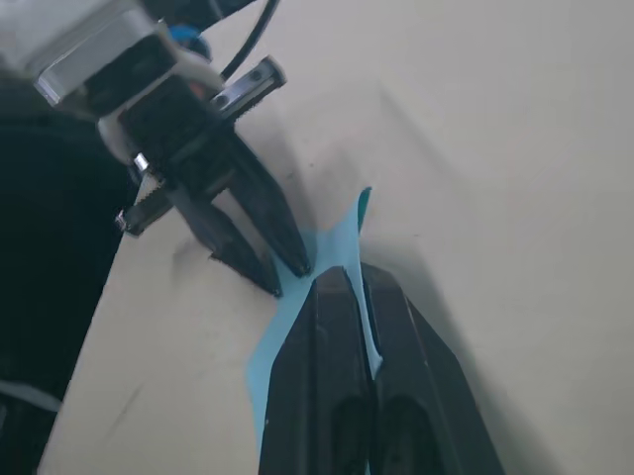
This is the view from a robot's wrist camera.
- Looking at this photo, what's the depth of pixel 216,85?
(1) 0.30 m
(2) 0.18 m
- 2
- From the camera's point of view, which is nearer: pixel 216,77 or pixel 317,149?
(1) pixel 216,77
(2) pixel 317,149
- 1
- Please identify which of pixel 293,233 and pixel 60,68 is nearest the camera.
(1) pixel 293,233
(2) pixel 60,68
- 2
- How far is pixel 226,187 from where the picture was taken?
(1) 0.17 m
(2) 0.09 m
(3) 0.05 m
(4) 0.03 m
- 1
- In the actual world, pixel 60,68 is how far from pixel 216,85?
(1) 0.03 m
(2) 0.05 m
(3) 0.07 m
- 3
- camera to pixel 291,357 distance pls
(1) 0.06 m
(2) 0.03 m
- 1
